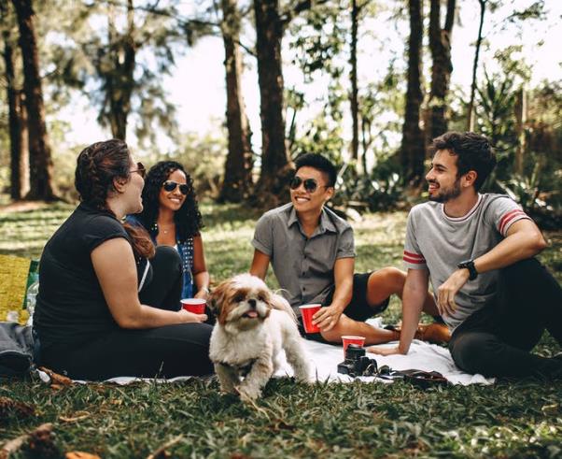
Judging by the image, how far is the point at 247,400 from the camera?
10.1 feet

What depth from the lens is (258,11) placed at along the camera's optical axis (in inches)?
549

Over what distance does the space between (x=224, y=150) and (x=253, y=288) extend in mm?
40938

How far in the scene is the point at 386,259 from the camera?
9508 millimetres

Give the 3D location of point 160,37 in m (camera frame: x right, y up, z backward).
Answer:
(-4.09, 6.48, -18.98)

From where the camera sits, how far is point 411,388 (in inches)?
138

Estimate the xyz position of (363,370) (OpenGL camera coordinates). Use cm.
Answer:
(57, -97, -387)

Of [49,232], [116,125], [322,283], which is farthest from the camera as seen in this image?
[116,125]

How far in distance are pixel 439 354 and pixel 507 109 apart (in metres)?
11.9

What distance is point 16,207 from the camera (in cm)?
1859

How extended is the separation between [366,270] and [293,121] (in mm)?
8971

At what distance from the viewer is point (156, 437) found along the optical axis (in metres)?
2.59

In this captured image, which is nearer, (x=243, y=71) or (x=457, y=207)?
(x=457, y=207)

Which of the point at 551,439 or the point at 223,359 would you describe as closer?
the point at 551,439

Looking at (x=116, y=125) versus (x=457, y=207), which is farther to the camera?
(x=116, y=125)

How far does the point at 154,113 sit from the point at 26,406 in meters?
19.9

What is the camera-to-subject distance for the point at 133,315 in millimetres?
3367

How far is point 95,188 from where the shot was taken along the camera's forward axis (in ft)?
11.0

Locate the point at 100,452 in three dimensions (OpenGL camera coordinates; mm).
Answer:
(-793, -979, -2461)

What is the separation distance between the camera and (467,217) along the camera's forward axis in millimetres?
4023

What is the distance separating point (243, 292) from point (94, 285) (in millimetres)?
947

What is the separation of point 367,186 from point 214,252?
615 centimetres

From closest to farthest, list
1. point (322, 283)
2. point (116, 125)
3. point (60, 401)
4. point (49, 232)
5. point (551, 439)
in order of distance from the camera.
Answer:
point (551, 439)
point (60, 401)
point (322, 283)
point (49, 232)
point (116, 125)
